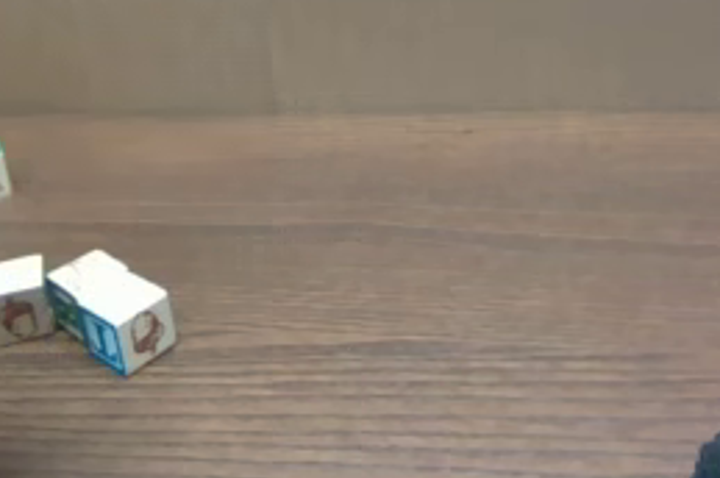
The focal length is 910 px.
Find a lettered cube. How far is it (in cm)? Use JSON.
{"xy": [126, 309], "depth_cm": 40.0}
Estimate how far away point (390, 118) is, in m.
0.630
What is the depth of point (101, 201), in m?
0.564
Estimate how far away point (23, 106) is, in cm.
71.6
